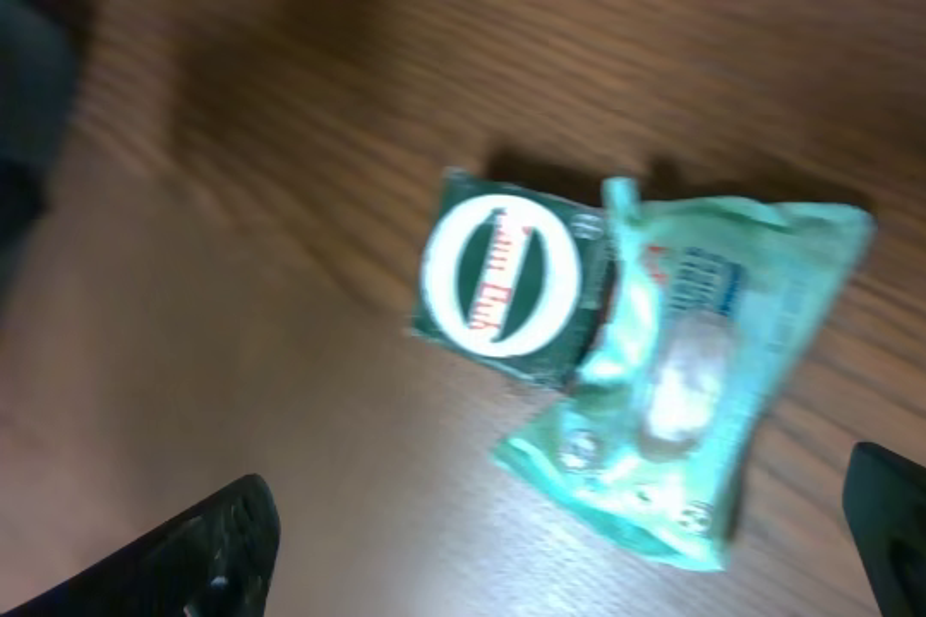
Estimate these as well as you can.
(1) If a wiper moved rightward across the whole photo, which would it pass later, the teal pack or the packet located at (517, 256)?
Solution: the teal pack
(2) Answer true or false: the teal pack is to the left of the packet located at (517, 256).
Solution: false
